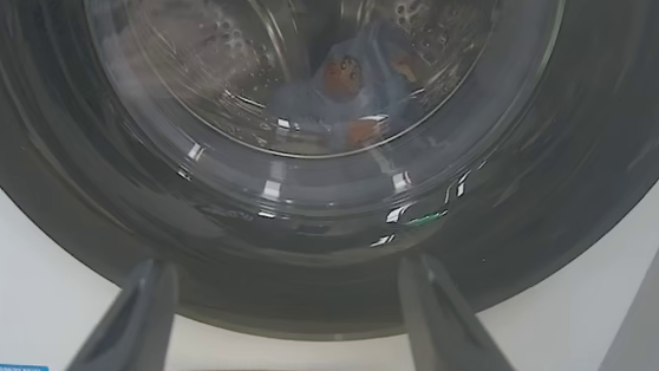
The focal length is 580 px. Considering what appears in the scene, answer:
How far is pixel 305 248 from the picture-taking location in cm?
40.5

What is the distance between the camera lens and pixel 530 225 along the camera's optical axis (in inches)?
15.32

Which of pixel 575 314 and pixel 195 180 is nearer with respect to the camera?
pixel 195 180

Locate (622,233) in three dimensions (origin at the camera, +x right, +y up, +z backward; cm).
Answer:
(22.4, -3.7, -45.0)

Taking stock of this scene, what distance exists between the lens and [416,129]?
0.414m

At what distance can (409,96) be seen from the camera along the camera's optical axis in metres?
0.406

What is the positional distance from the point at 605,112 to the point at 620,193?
0.056m

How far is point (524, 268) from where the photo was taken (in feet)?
1.311

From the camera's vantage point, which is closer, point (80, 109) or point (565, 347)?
point (80, 109)

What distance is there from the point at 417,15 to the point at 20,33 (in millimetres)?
246

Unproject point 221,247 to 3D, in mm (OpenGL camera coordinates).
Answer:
(-74, -43, -396)

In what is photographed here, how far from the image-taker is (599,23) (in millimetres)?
334

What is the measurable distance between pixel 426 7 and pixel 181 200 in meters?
0.206

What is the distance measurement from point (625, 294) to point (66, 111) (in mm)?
451

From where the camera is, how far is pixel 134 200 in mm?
377

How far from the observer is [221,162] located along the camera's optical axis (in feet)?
1.357

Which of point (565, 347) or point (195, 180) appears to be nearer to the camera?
point (195, 180)

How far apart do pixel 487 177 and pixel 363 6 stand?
0.459 feet

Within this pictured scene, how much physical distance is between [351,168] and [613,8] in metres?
0.196

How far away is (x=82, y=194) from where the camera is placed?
1.210ft

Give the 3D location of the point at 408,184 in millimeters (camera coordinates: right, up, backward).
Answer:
(57, 0, -421)
